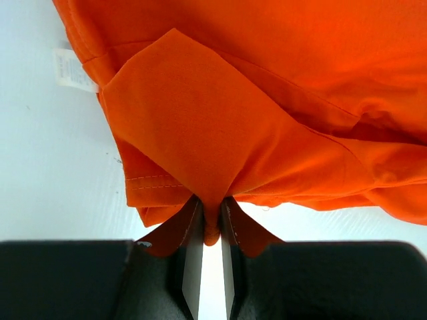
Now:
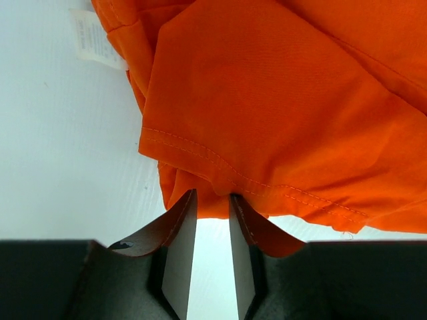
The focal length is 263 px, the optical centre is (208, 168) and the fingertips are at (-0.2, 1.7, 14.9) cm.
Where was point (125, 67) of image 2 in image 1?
[96, 89]
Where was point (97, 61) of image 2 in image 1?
[72, 87]
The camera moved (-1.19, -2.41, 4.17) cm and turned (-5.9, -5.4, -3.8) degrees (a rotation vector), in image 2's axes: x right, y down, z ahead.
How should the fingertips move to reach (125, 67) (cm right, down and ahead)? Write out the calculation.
Same point in image 1: (96, 89)
Lens distortion: small
Corrected for the turn = (96, 89) rotated by (5.9, 5.4, 3.8) degrees = (127, 55)
Disparity in y = 55 - 67 = -12 px
Pixels from centre = 55 - 168 = -113 px
Depth = (focal length × move down - pixels from centre × move ahead) / disparity = (263 × (-2.41) - (-113) × 4.17) / (-12) = (-633.83 - (-471.21)) / (-12) = -162.62 / (-12) = 13.6 cm
Right of the camera = (x - centre x) × depth / focal length = (125 - 208) × 13.6 / 263 = -4.3 cm
Down from the camera = (y - centre y) × depth / focal length = (67 - 168) × 13.6 / 263 = -5.2 cm
From the fingertips = (right, down, depth) - fingertips = (-4.3, -5.2, 13.6) - (-0.2, 1.7, 14.9) = (-4.1, -6.9, -1.3) cm
Between the fingers? no
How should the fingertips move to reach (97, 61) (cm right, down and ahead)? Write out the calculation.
Same point in image 1: (72, 87)
Lens distortion: small
Corrected for the turn = (72, 87) rotated by (5.9, 5.4, 3.8) degrees = (104, 52)
Disparity in y = 52 - 61 = -9 px, too small to triangulate
Depth by eye ≈ 14.8 cm
Right of the camera = (x - centre x) × depth / focal length = (97 - 208) × 14.8 / 263 = -6.2 cm
Down from the camera = (y - centre y) × depth / focal length = (61 - 168) × 14.8 / 263 = -6.0 cm
From the fingertips = (right, down, depth) - fingertips = (-6.2, -6.0, 14.8) - (-0.2, 1.7, 14.9) = (-6.0, -7.7, -0.1) cm
Between the fingers? no
